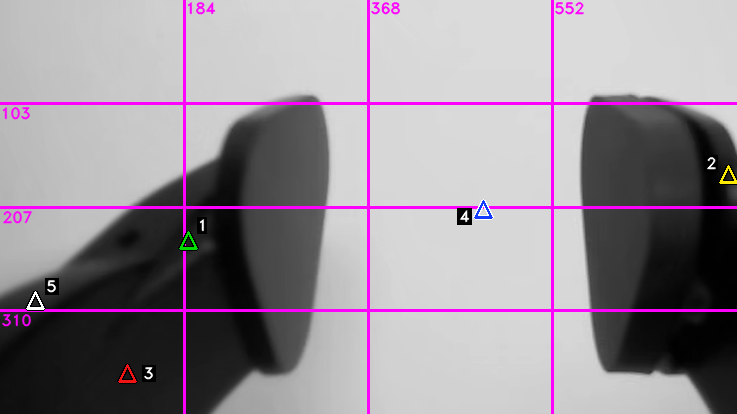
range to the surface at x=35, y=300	2.8 inches
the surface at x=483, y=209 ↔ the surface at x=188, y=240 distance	5.4 inches
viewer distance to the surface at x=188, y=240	3.4 inches
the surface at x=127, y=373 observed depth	3.0 inches
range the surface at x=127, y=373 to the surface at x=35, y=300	0.5 inches
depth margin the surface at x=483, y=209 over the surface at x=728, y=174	5.3 inches
